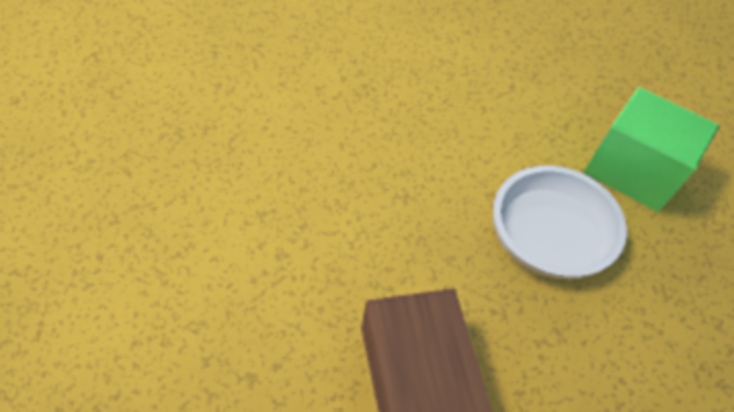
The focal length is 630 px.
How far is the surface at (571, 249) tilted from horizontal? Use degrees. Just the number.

0

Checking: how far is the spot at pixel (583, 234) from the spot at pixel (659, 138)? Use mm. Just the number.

49

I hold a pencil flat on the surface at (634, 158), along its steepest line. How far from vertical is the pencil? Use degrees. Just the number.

0

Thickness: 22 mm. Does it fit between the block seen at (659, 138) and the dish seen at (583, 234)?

No.

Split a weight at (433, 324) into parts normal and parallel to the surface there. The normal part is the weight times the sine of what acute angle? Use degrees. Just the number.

90

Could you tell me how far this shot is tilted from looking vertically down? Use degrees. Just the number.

34

